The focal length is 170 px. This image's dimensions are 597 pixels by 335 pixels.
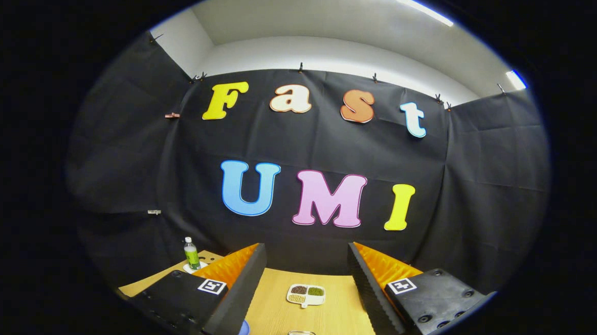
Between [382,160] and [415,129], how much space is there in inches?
12.70

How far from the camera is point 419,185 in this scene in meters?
0.747

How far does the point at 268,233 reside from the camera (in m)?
0.810

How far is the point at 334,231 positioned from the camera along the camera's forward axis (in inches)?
30.46

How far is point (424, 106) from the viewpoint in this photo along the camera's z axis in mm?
792

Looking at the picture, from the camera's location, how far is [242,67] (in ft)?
3.245

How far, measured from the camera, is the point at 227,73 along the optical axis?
0.974 m

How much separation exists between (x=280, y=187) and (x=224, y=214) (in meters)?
0.379

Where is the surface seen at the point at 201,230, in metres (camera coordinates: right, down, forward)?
(-0.621, 0.438, 0.861)

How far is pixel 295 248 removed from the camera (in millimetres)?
784

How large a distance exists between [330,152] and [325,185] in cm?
18.5

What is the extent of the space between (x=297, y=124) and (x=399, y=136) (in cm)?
56.5

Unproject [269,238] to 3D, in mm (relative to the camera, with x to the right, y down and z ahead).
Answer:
(-161, 430, 806)

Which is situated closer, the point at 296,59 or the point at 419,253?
the point at 419,253

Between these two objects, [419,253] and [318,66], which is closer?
[419,253]

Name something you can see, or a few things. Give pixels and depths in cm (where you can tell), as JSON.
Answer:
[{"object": "sectioned snack tray", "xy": [306, 294], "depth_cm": 49.2}, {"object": "bench", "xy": [336, 316]}]

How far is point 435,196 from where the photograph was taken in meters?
0.724

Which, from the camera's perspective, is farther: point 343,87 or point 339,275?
point 343,87
